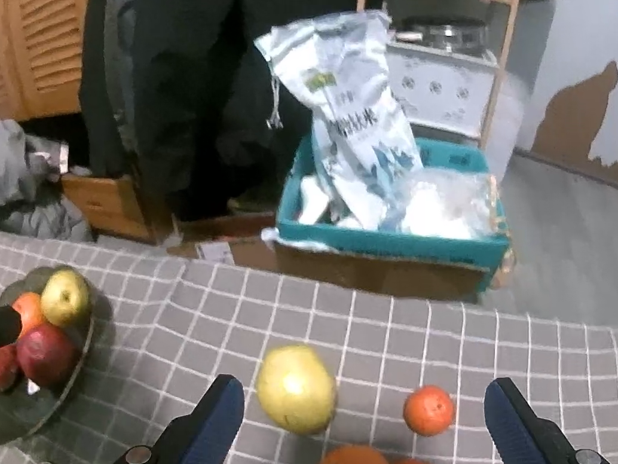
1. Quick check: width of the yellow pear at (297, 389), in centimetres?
6.8
